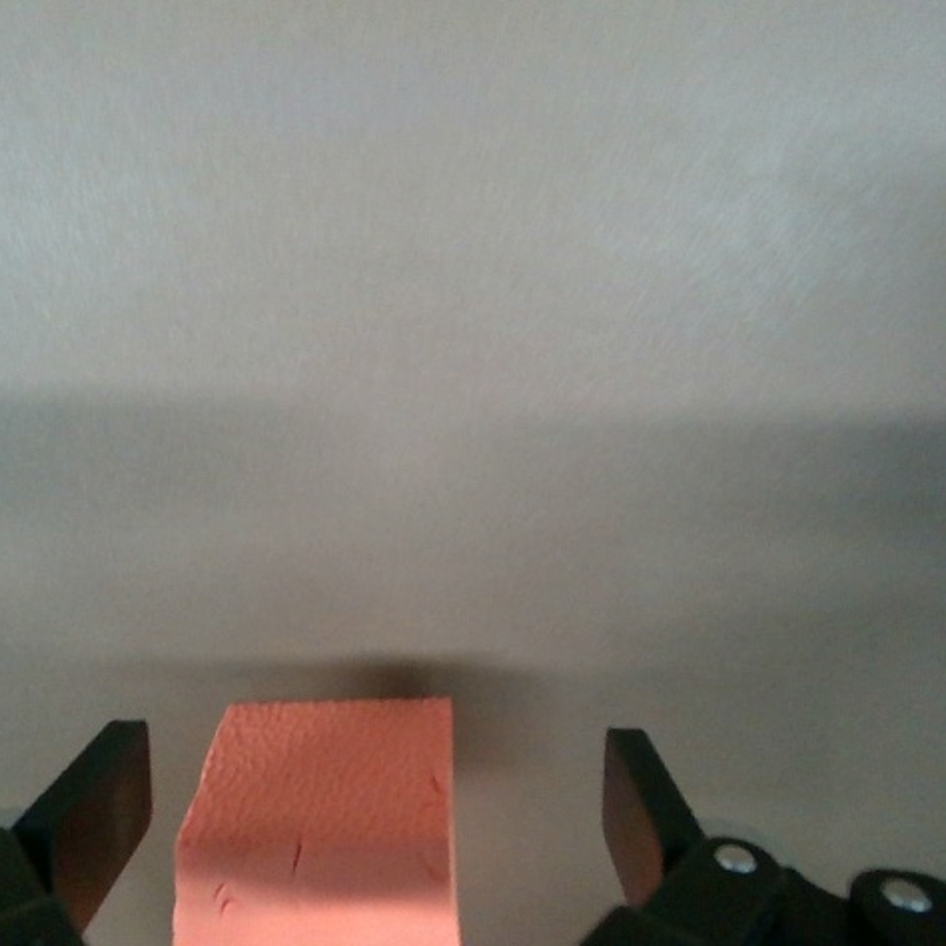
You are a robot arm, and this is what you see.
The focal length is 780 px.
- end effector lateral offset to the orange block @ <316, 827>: Left by 1.1 centimetres
